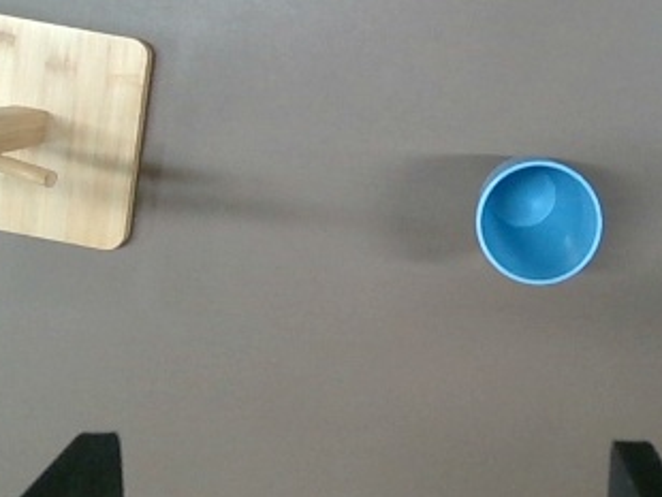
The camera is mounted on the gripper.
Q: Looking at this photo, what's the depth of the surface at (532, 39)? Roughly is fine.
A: That's 0.58 meters.
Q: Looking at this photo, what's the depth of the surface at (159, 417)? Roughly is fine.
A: That's 0.68 meters.
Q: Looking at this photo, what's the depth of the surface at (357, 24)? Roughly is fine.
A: That's 0.59 meters.
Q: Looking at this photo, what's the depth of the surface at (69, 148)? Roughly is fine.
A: That's 0.63 meters.
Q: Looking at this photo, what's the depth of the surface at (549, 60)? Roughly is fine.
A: That's 0.58 meters.
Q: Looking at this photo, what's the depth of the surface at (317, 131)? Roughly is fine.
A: That's 0.62 meters.
